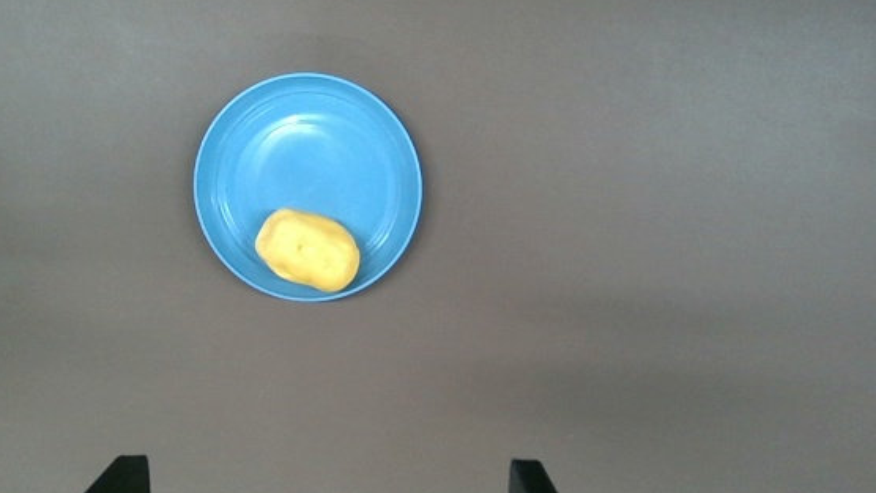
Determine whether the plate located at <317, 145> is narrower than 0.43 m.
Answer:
yep
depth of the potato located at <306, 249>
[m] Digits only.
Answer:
0.507
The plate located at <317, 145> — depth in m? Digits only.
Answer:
0.543
